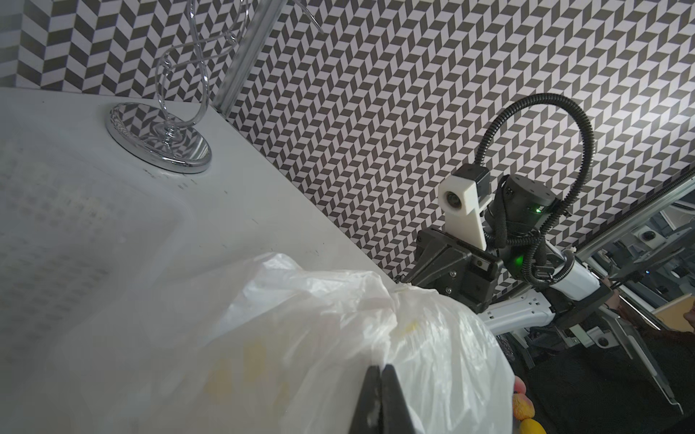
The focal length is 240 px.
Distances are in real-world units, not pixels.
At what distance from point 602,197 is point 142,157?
0.98 metres

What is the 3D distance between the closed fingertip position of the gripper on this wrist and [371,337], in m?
0.01

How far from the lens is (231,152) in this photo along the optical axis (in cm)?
58.2

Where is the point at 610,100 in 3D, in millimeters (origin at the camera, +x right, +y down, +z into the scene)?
(533, -264, 523)

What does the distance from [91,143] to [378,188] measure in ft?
1.86

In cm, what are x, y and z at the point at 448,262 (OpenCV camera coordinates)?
(9.3, 3.4, 26.5)

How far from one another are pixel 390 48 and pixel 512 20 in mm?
257

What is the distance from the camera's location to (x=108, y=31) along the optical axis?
1.240ft

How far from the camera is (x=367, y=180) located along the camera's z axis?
2.293ft

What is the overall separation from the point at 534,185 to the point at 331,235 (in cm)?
46.0

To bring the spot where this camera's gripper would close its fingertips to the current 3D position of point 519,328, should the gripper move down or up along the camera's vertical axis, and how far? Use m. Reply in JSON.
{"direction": "down", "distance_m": 0.122}

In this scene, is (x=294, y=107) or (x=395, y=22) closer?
(x=395, y=22)

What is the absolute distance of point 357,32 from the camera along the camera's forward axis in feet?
1.87

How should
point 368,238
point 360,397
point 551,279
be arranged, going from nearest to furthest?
point 360,397 < point 551,279 < point 368,238

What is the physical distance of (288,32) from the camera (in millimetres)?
598

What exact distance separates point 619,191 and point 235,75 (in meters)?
1.00

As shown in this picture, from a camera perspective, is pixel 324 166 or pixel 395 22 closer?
pixel 395 22

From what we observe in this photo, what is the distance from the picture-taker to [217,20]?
1.668 feet

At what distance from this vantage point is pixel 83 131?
368mm

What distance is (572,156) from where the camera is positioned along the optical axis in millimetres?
584

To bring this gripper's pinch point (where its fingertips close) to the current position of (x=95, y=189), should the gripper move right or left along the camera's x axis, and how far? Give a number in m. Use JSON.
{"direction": "left", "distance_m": 0.350}

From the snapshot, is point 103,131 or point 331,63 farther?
point 331,63

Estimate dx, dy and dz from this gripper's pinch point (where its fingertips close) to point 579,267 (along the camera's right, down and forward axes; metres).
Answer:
(0.362, 0.009, 0.311)

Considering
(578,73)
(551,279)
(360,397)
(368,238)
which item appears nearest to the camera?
(360,397)

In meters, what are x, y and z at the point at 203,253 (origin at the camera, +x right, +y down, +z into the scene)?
(-0.244, 0.035, 0.368)

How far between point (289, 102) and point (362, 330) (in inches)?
27.32

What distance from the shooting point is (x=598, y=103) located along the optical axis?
53.0 centimetres
